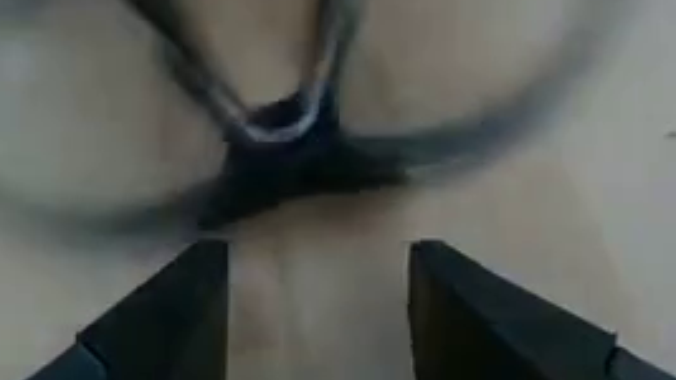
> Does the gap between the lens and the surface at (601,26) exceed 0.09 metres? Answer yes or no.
yes
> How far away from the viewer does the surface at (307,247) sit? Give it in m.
0.118
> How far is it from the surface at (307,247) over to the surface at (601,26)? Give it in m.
0.057
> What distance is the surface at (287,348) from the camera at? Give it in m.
0.112
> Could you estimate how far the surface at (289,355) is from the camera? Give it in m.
0.112
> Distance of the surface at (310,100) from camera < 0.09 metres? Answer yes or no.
no
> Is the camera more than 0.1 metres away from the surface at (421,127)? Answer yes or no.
yes
